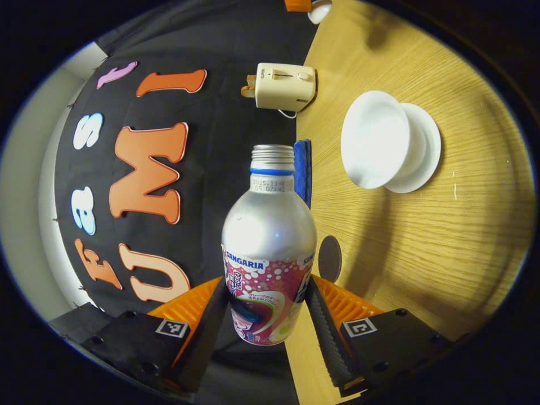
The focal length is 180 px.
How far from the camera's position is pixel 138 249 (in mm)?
483

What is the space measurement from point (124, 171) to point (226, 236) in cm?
60.9

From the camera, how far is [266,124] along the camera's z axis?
1.846 feet

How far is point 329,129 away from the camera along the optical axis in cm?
31.9

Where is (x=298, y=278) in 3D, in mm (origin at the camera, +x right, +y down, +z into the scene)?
(19, 54, 101)

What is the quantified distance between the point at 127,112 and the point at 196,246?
647mm

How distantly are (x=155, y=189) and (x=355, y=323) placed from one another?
23.20 inches

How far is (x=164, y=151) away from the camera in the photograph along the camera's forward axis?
47.8 cm

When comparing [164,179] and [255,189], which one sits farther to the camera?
[164,179]

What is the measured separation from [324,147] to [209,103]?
455 millimetres

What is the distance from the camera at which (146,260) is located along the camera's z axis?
19.32 inches

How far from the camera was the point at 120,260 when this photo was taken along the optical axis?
0.49 m

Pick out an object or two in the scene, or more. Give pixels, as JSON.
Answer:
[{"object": "silver aluminium water bottle", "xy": [269, 247]}]

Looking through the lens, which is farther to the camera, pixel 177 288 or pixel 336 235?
pixel 177 288

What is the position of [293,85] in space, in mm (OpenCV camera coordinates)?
(66, -342, 365)

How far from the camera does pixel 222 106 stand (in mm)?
527

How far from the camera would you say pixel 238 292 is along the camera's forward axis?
10.4 cm

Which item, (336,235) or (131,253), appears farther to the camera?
(131,253)
